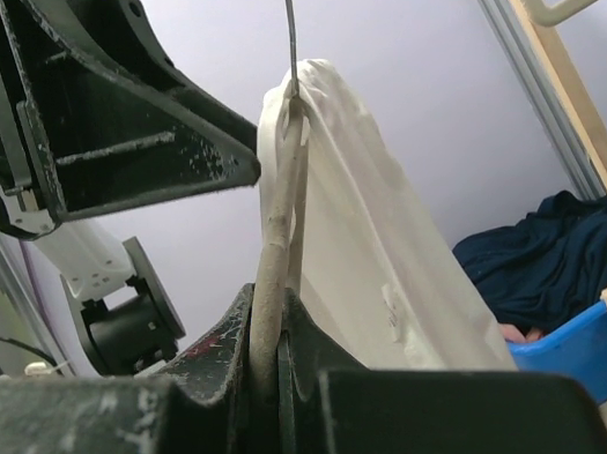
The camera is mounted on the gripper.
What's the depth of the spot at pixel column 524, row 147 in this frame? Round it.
about 90 centimetres
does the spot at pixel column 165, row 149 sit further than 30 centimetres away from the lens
nope
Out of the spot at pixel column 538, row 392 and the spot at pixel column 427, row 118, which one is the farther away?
the spot at pixel column 427, row 118
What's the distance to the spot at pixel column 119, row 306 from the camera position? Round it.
about 46 centimetres
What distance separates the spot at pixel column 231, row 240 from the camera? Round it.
about 83 centimetres
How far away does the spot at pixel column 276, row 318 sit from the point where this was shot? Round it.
about 11 centimetres
